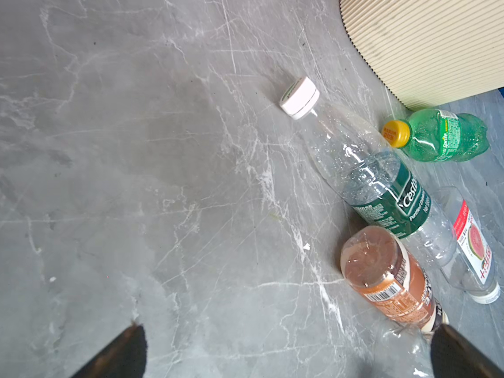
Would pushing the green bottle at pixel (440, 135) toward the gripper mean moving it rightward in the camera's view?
No
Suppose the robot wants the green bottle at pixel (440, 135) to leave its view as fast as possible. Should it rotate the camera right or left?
Left
